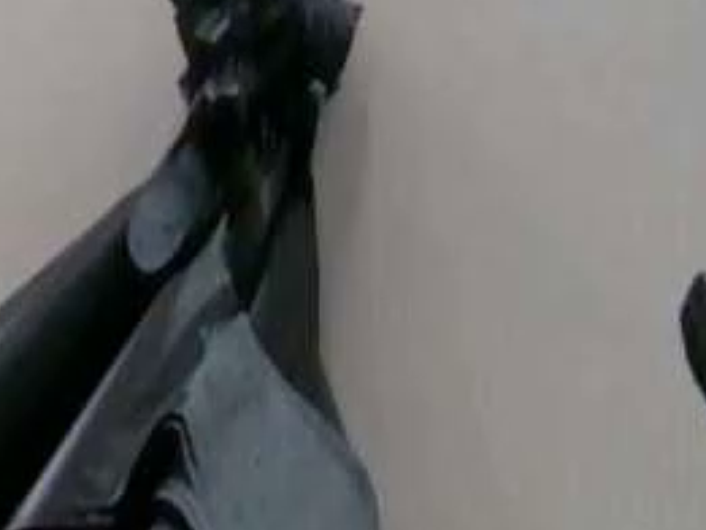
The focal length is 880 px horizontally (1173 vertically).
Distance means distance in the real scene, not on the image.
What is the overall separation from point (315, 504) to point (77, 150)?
0.202 m

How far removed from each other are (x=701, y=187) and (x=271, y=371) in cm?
16.9

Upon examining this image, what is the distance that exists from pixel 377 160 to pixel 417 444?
0.093 meters

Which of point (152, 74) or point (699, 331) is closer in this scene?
point (699, 331)

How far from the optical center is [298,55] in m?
0.360

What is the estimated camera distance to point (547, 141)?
37.1 centimetres

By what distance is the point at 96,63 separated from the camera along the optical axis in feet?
1.419

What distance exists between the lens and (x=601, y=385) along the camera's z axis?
0.357 meters

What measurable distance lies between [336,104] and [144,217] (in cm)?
9.7

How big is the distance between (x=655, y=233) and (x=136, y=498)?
0.686 feet

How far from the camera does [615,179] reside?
362 millimetres

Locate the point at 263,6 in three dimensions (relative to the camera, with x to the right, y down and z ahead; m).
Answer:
(-0.038, -0.079, 0.357)

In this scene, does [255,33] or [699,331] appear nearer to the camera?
[699,331]

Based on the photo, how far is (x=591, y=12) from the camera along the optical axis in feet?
1.213

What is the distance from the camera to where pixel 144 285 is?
1.123 feet

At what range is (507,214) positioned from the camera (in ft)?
1.222

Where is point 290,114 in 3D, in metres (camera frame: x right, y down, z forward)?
(-0.028, -0.047, 0.367)

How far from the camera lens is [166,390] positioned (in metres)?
0.311

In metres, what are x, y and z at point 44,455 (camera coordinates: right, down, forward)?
(-0.121, 0.056, 0.326)

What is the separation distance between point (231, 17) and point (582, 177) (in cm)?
14.7
